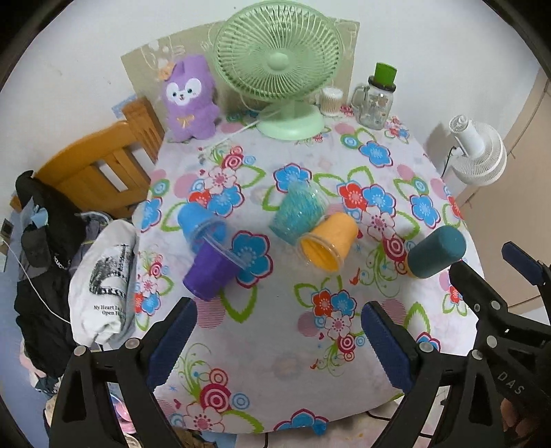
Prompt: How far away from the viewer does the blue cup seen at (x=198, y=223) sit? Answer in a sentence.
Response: The blue cup seen at (x=198, y=223) appears at a camera distance of 290 millimeters.

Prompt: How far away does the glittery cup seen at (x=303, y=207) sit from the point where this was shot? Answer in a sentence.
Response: The estimated depth of the glittery cup seen at (x=303, y=207) from the camera is 303 millimeters.

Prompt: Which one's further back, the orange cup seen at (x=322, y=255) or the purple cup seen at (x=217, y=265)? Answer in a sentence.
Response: Between the orange cup seen at (x=322, y=255) and the purple cup seen at (x=217, y=265), the object deeper in the scene is the orange cup.

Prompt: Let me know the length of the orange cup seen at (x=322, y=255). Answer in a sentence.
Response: Physically, the orange cup seen at (x=322, y=255) is about 91 millimeters in length.

